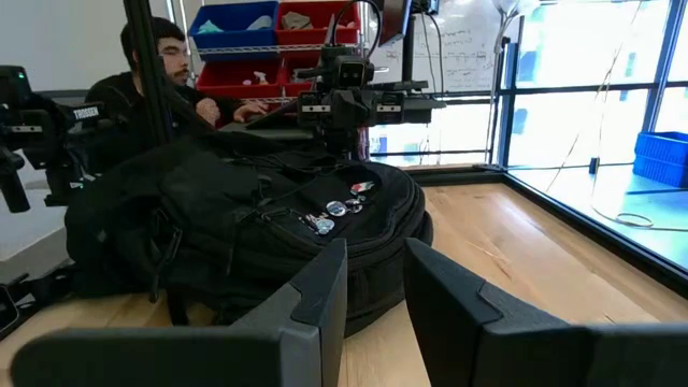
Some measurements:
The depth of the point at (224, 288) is 0.33 metres.
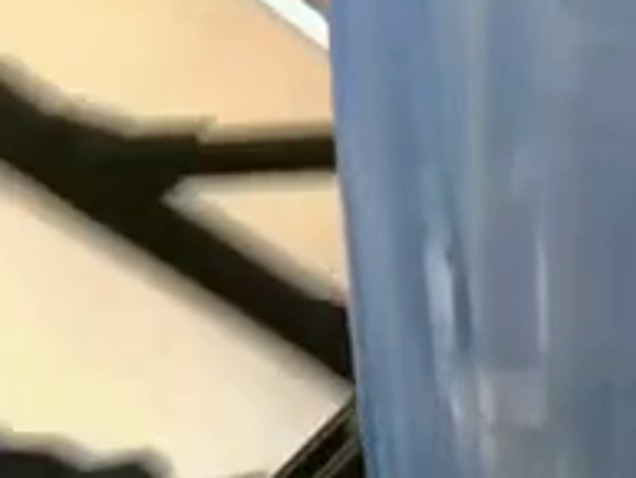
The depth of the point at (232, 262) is 0.63 metres.
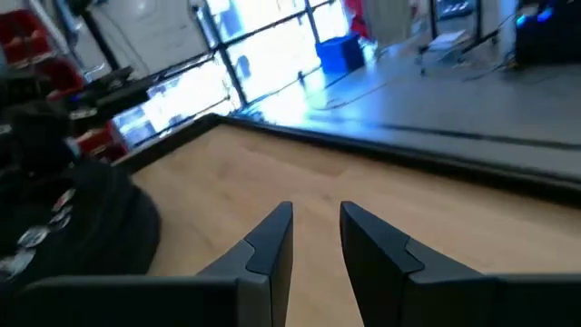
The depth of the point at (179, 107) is 2.91 metres.
